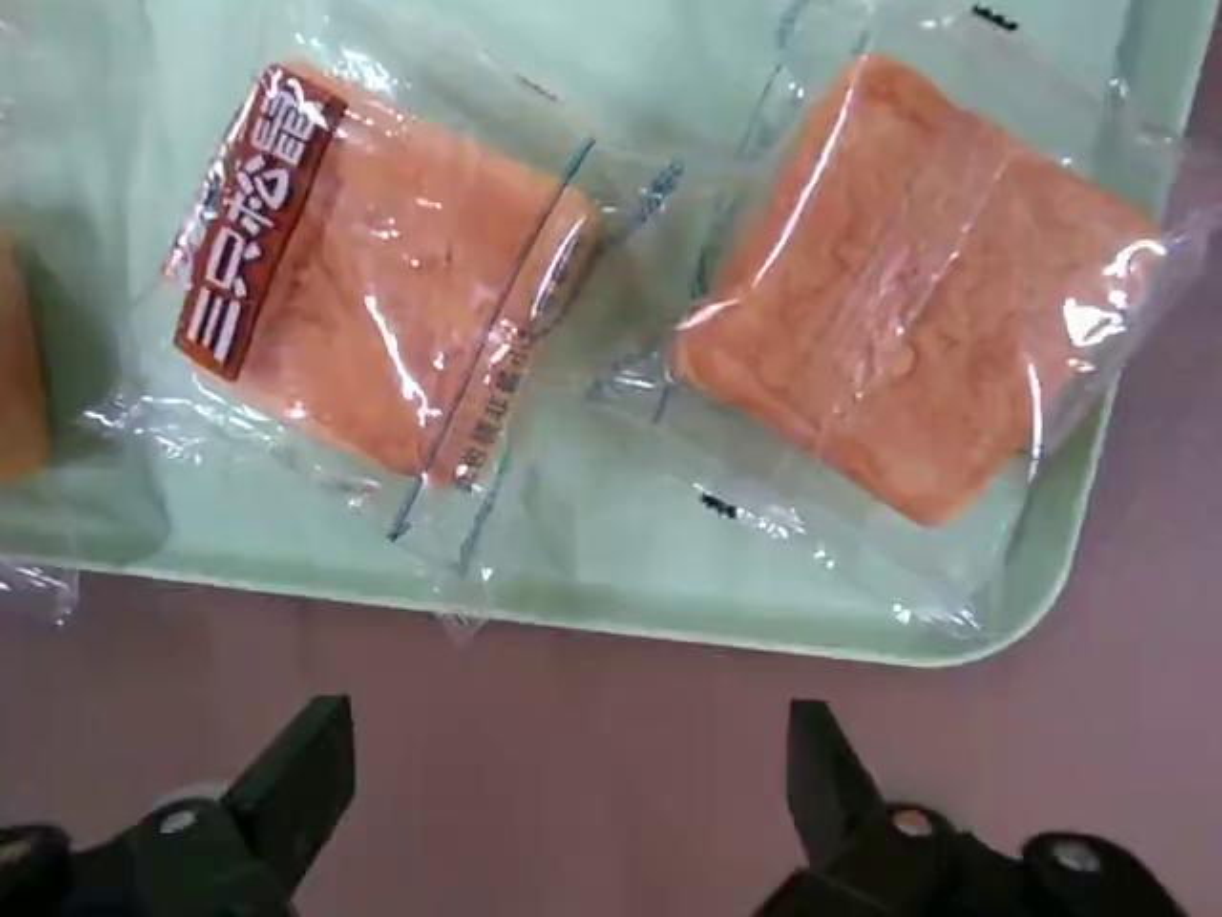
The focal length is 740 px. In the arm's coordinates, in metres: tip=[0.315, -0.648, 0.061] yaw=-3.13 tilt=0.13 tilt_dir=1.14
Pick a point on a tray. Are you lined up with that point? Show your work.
Tray: at (239, 526)
Where the gripper would land: (598, 601)
Gap right in the image ≈ -0.107 m
Gap up in the image ≈ 0.018 m
Image right, in the arm's axes = (cos(yaw), sin(yaw)) = (cos(-3.13), sin(-3.13)) = (-1.000, -0.012)
Image up, in the arm's axes = (-sin(yaw), cos(yaw)) = (0.012, -1.000)
Move = gap right × image right + gap up × image up = -0.107 × (-1.000, -0.012) + 0.018 × (0.012, -1.000) = (0.107, -0.017) m
New position = tip + move = (0.315, -0.648) + (0.107, -0.017) = (0.422, -0.665) m
Distance to move = √(0.107² + (-0.017)²) = 0.108 m
Lined up (within 0.02 m)? 0.108 ≥ 0.02, so no
